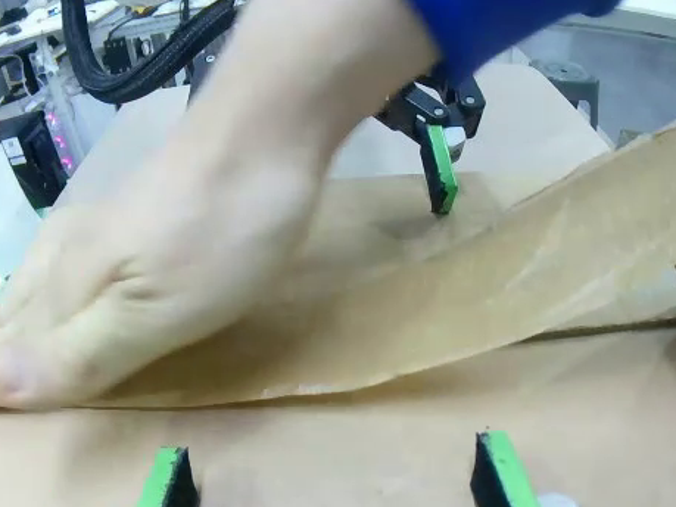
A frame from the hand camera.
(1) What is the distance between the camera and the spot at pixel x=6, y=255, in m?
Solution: Maybe 0.603 metres.
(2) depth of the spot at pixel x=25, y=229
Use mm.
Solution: 627 millimetres.
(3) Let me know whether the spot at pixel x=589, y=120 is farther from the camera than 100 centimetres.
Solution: Yes
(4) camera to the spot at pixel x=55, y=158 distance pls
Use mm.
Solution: 2026 millimetres or so.
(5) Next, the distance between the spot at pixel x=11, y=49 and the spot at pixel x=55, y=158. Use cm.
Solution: Roughly 51.6 centimetres in a straight line.
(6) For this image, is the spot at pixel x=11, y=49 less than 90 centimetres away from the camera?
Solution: No
